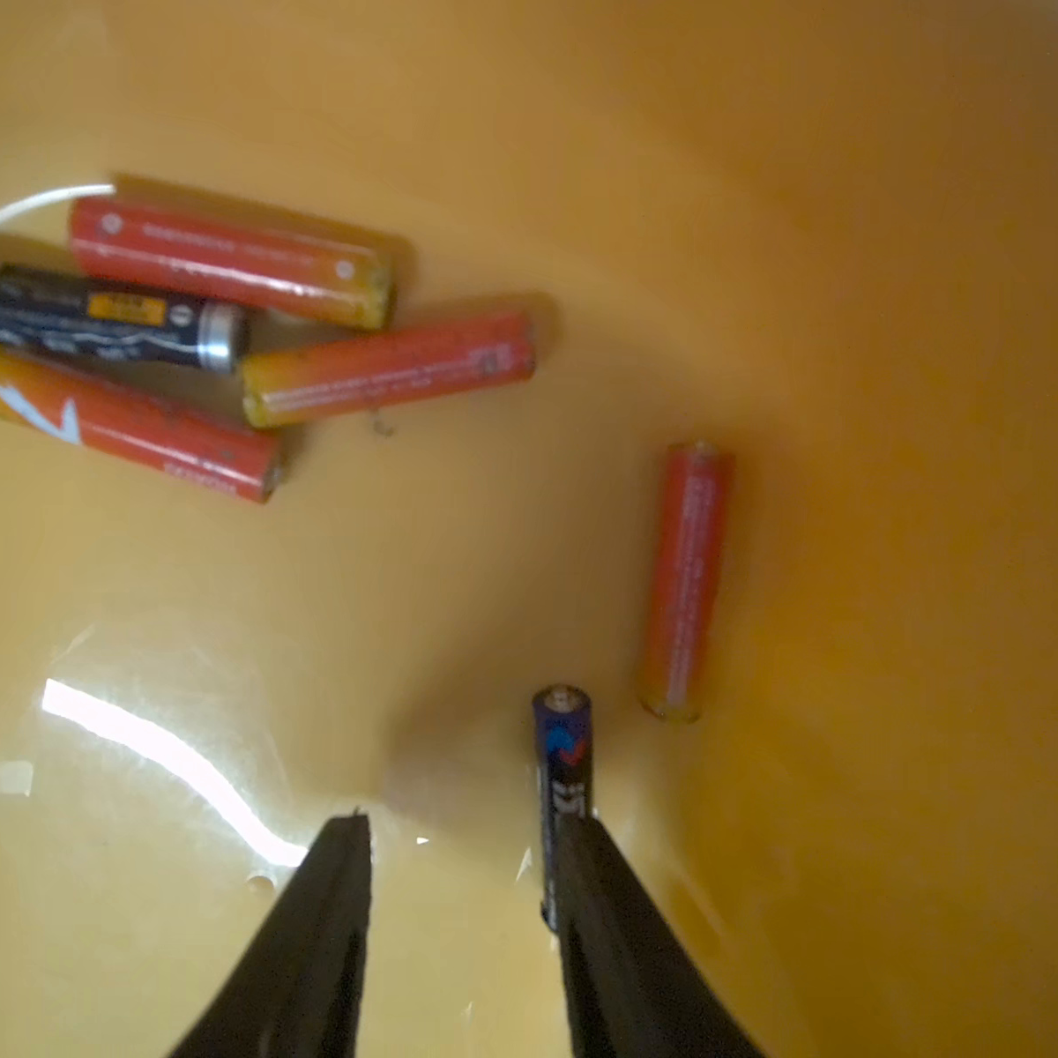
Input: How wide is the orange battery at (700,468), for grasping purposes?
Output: Around 1.1 centimeters
